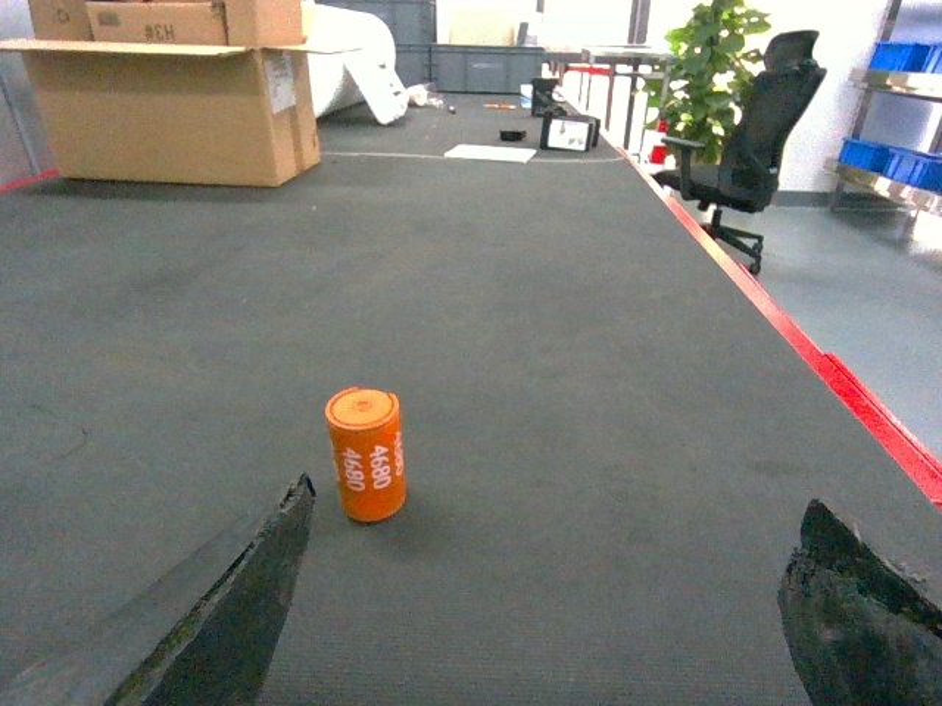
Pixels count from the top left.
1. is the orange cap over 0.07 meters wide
nope
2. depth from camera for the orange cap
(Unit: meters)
0.366 meters
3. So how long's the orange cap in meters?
0.091 meters
